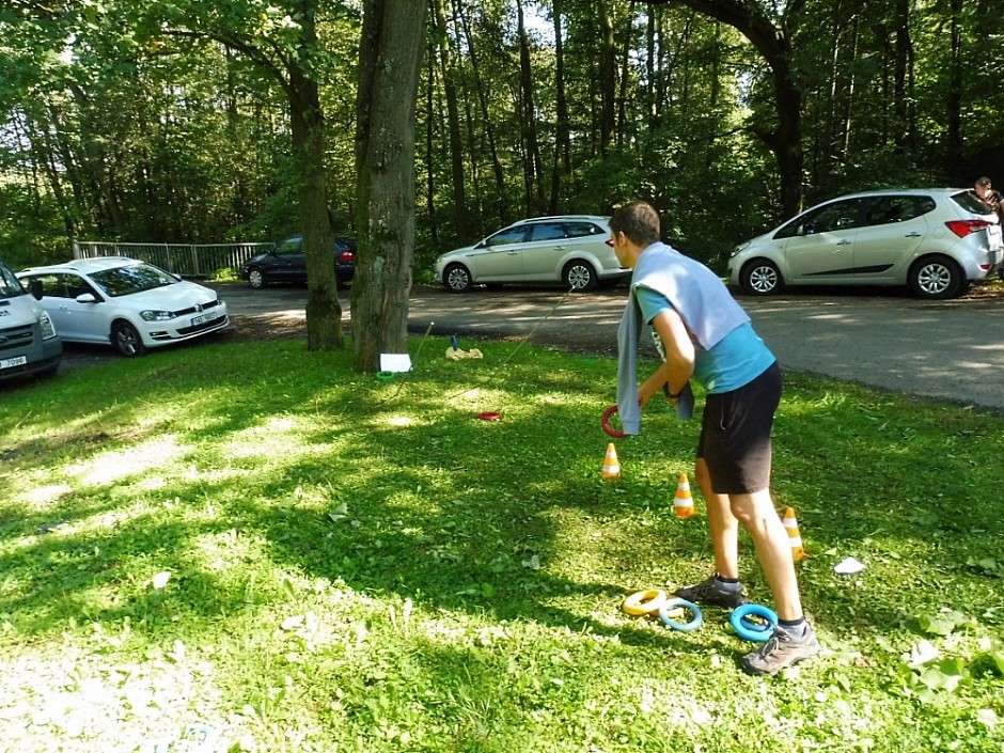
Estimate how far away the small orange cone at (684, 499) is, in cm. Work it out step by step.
Edges: (680, 474), (688, 518)
True size ≈ 24.4 cm
Size in pixels = sqrt((688 - 680)^2 + (518 - 474)^2) = 45 px
Focal length ≈ 720 px
Distance from the camera = focal length * true size / size in pixels = 720 * 24.4 / 45 = 390.4 cm
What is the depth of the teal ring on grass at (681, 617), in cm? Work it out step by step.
Edges: (658, 615), (702, 615)
True size ≈ 20.1 cm
Size in pixels = 702 - 658 = 44 px
Distance from the camera = focal length * true size / size in pixels = 720 * 20.1 / 44 = 328.9 cm
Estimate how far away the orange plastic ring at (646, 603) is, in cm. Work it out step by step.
Edges: (621, 605), (666, 600)
True size ≈ 20.9 cm
Size in pixels = sqrt((666 - 621)^2 + (605 - 600)^2) = 45 px
Distance from the camera = focal length * true size / size in pixels = 720 * 20.9 / 45 = 334.4 cm
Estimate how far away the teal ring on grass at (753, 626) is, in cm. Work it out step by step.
Edges: (729, 622), (777, 622)
True size ≈ 21.4 cm
Size in pixels = 777 - 729 = 48 px
Distance from the camera = focal length * true size / size in pixels = 720 * 21.4 / 48 = 321.0 cm
